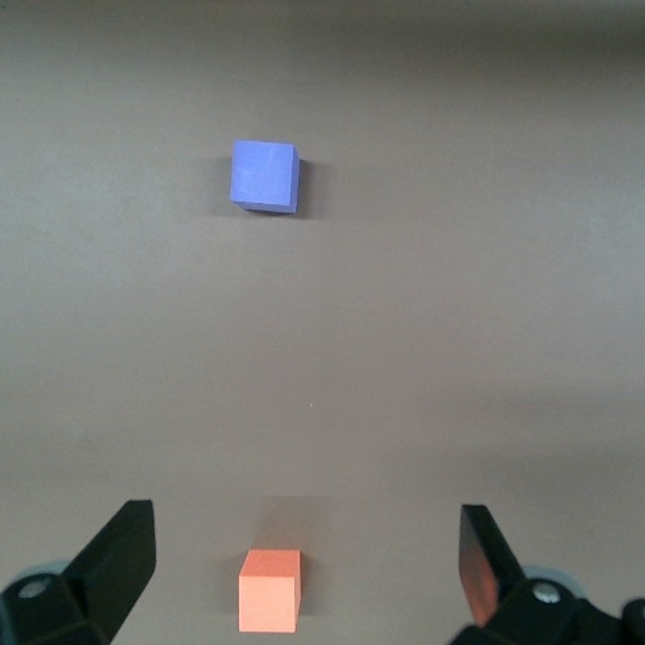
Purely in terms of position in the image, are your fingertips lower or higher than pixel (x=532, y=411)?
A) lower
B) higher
A) lower
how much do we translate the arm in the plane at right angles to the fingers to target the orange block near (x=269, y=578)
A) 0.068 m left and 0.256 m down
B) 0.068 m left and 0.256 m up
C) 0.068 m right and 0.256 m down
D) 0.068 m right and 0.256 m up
A) 0.068 m left and 0.256 m down
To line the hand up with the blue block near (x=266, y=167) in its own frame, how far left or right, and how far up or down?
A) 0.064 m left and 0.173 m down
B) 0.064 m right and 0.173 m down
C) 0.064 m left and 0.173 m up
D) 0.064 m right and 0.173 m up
C) 0.064 m left and 0.173 m up
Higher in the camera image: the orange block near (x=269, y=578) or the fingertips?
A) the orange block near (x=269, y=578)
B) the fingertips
B) the fingertips
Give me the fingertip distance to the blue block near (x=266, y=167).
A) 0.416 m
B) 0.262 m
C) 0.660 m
A) 0.416 m
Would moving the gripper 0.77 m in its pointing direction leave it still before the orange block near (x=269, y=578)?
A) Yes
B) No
B) No
